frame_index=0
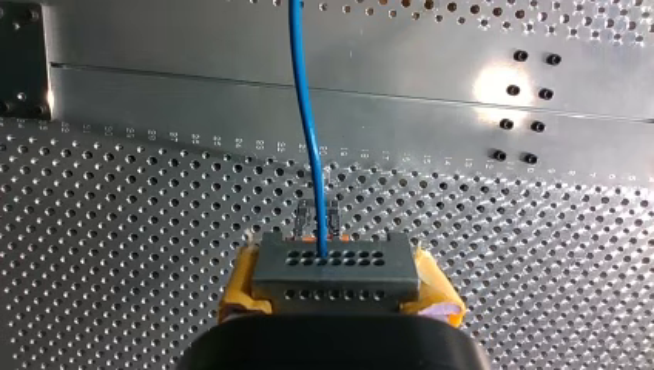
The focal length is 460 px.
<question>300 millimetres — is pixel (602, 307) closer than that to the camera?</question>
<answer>no</answer>
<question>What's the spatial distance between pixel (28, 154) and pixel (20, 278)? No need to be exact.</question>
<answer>about 132 millimetres</answer>
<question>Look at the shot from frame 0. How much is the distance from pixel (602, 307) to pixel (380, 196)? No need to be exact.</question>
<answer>about 270 millimetres</answer>
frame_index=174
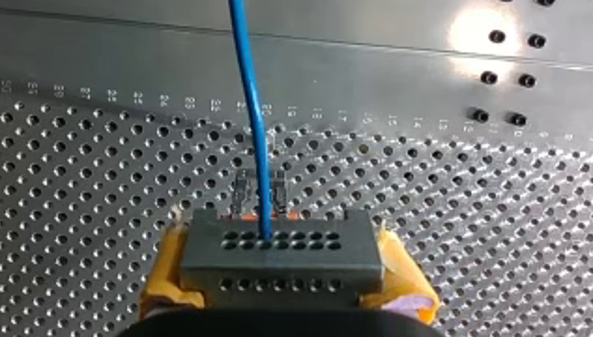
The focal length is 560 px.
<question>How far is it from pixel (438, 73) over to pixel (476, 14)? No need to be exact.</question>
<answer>about 50 millimetres</answer>
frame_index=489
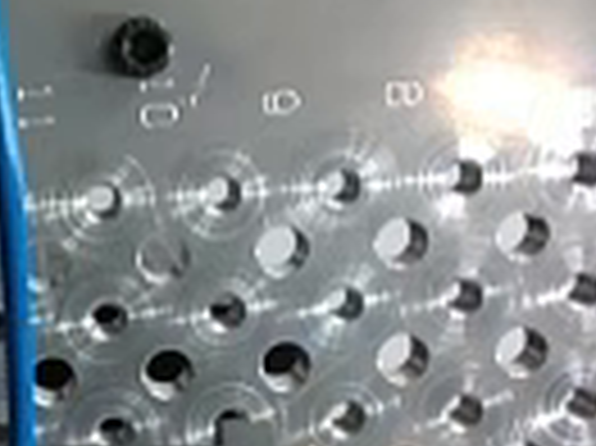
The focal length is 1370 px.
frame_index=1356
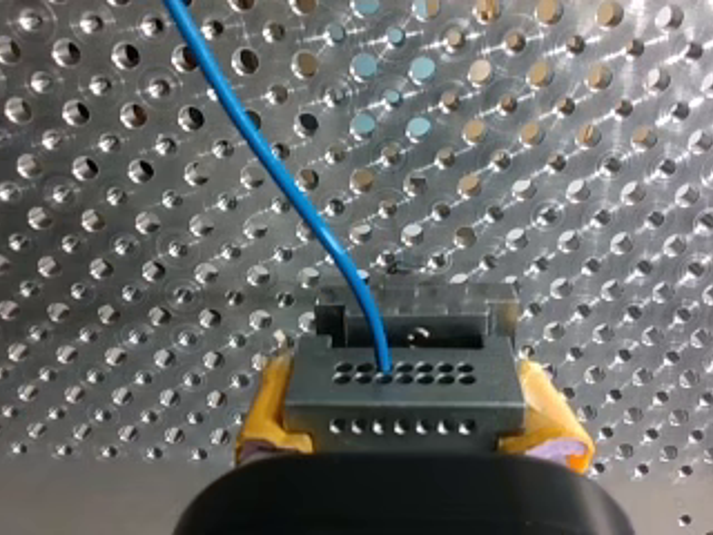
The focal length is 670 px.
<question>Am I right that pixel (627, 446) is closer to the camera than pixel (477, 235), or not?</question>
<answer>no</answer>
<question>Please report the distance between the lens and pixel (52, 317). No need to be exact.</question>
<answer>about 281 millimetres</answer>
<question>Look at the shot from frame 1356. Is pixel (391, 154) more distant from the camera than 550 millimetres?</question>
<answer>no</answer>
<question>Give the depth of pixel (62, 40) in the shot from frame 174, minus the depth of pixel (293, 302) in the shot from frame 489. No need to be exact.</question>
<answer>179 millimetres</answer>
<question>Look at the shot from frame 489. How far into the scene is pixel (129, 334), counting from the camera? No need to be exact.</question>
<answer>about 230 millimetres</answer>
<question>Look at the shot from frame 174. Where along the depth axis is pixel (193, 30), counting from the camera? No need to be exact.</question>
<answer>about 421 millimetres</answer>
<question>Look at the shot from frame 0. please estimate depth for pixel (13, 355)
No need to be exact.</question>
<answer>about 503 millimetres</answer>
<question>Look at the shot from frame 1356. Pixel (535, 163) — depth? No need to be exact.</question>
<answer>about 243 millimetres</answer>
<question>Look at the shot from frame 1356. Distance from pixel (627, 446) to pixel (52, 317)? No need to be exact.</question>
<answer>about 255 millimetres</answer>
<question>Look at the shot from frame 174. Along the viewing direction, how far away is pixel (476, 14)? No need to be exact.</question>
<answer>about 425 millimetres</answer>
